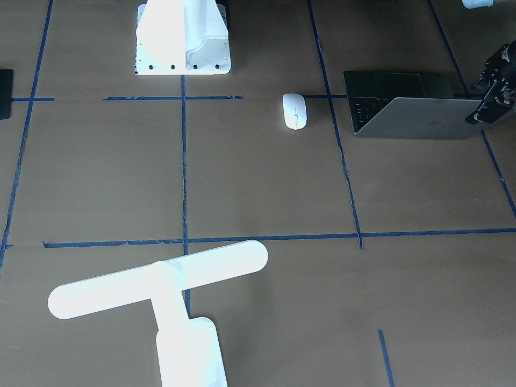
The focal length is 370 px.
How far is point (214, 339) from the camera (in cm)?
73.6
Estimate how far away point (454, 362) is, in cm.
75.6
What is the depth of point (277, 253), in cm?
83.5
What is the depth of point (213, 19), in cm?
101.6
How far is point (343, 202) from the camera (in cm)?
88.9
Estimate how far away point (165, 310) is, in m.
0.44
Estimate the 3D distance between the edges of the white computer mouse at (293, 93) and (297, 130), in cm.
10.5
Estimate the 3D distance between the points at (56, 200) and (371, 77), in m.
0.90
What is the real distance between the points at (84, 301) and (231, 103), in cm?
70.3
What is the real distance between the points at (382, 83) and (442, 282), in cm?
55.4
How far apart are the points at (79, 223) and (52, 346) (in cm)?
26.1
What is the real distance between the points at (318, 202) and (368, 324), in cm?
28.5
